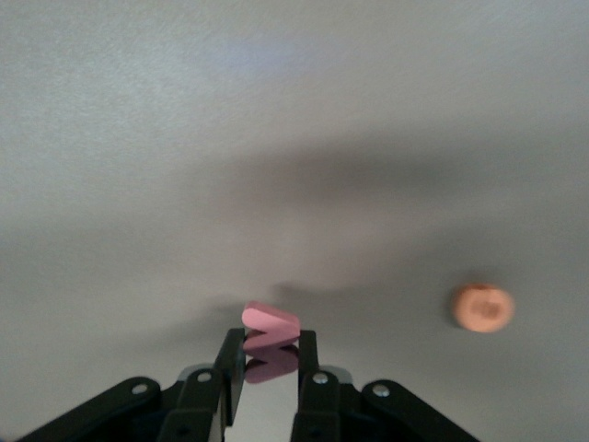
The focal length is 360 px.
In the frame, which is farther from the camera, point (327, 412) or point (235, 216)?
point (235, 216)

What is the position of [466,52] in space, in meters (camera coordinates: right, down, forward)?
(0.076, -0.076, 0.159)

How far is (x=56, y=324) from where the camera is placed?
0.19 m

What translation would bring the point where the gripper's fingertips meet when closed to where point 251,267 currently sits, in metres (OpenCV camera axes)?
(-0.012, -0.037, 0.018)

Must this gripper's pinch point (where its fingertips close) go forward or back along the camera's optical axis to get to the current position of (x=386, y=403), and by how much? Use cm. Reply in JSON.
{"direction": "back", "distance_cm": 6.1}

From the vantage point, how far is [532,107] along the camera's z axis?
0.17 m

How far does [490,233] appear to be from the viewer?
181 millimetres

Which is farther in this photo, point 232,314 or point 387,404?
point 232,314

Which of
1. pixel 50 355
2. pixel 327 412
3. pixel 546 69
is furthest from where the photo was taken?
pixel 50 355

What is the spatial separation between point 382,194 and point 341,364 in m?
0.10

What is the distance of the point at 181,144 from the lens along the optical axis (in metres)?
0.17

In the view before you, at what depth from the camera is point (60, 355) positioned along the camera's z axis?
191 mm

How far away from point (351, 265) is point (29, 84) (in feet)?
0.56

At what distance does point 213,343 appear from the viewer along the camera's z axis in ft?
0.63

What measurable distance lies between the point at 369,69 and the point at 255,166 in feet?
0.22

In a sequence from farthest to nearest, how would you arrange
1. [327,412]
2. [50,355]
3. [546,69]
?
[50,355]
[546,69]
[327,412]

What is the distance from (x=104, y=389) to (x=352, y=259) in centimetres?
15.6

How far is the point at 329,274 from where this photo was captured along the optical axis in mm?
184

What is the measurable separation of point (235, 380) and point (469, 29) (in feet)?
0.59

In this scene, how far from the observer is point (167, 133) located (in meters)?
0.16

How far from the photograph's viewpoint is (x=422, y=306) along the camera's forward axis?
0.19 m

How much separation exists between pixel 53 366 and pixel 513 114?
0.27 meters

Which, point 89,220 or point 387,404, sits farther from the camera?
point 89,220

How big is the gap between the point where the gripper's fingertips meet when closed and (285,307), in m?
0.03

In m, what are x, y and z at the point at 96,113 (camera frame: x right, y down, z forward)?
(-0.091, -0.050, 0.161)

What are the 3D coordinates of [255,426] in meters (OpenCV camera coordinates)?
(-0.024, 0.120, 0.208)

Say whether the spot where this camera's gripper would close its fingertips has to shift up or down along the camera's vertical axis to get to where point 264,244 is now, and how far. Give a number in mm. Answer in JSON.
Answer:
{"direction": "up", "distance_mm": 49}
